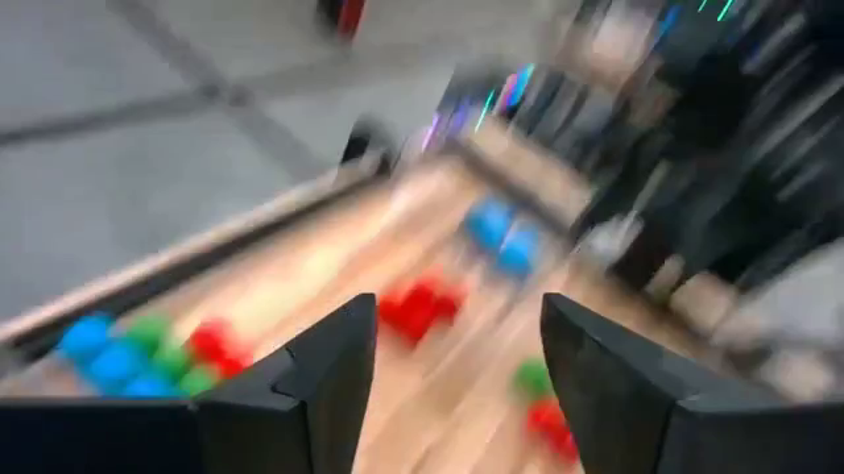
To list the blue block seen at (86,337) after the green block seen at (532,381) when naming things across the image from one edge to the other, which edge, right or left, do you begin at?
right
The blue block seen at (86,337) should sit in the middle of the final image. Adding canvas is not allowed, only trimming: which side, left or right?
right
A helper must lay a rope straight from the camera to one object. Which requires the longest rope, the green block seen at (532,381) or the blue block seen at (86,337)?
the green block
